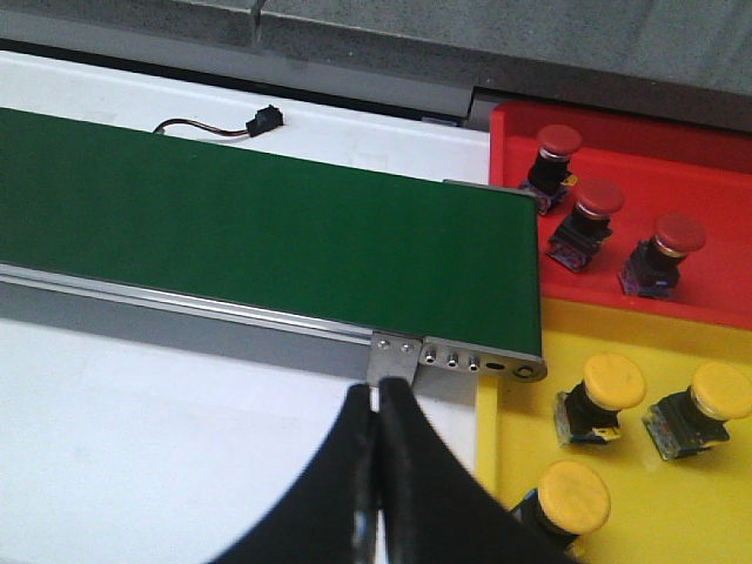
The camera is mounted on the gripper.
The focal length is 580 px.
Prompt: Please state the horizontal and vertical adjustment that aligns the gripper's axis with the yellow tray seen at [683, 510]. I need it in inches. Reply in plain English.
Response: To line the gripper up with the yellow tray seen at [683, 510] in its own frame, it should move 7.8 inches right and 8.3 inches down.

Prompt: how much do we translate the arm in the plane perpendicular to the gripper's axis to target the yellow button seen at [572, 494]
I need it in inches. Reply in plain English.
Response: Aligning the claw with the yellow button seen at [572, 494] in the end effector's frame takes 4.0 inches right and 5.8 inches down.

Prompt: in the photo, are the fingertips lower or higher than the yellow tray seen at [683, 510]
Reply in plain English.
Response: In the photo, the fingertips appear higher than the yellow tray seen at [683, 510].

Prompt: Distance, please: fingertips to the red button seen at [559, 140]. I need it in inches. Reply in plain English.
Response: The red button seen at [559, 140] is located 17.1 inches from the end effector's fingertips.

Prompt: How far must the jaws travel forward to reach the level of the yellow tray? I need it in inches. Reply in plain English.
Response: In the pointing direction, the distance still to close between the jaws and the yellow tray is 8.1 inches.

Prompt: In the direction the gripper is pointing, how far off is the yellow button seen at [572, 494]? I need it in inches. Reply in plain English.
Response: Measured along the approach axis, the fingertips are short of the yellow button seen at [572, 494] by 5.9 inches.

